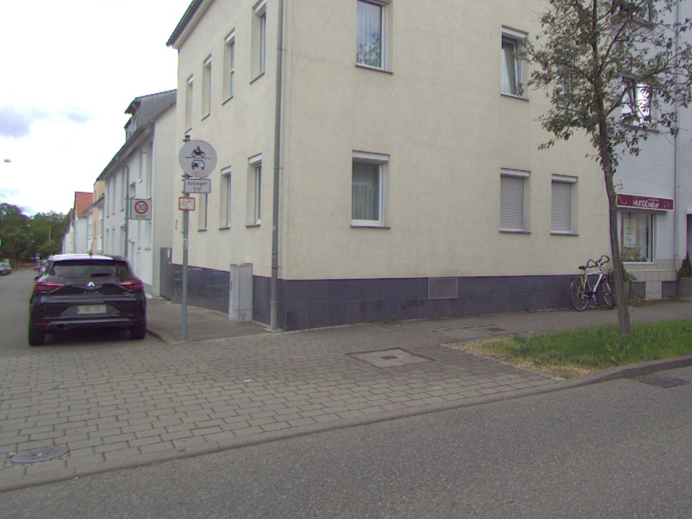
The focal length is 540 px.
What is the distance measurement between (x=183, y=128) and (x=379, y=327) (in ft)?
32.5

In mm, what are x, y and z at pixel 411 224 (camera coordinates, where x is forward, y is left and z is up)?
(10661, -1291, 668)

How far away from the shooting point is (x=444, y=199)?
1102 centimetres

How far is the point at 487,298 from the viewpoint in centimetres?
1164

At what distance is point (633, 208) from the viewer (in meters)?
14.8

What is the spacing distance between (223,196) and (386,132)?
15.3 ft

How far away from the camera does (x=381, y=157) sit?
34.1 ft

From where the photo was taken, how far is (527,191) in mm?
12270

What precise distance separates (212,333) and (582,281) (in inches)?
334

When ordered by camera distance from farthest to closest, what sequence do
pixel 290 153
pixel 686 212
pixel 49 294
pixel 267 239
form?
pixel 686 212 → pixel 267 239 → pixel 290 153 → pixel 49 294

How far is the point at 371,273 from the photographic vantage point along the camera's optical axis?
10.2m

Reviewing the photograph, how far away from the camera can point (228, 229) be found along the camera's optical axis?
39.5 feet

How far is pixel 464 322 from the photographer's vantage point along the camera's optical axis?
32.4ft

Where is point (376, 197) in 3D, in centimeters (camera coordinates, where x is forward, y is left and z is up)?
(1046, -60, 114)

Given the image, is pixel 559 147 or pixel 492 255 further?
pixel 559 147

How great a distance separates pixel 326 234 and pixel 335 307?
1287 millimetres

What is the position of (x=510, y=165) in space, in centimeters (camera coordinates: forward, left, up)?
(1195, -366, 202)

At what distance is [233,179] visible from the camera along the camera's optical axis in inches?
463

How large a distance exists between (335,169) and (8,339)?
19.6 feet

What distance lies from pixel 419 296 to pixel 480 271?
1703mm

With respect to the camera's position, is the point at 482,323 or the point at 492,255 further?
the point at 492,255

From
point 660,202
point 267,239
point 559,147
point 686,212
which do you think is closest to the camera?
point 267,239

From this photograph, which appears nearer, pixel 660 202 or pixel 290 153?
pixel 290 153
